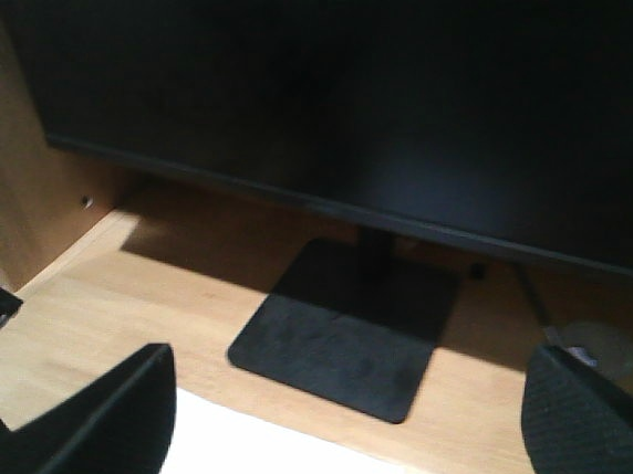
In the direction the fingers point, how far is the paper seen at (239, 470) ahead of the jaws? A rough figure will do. 23 cm forward.
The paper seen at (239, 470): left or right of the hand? Easy: left.
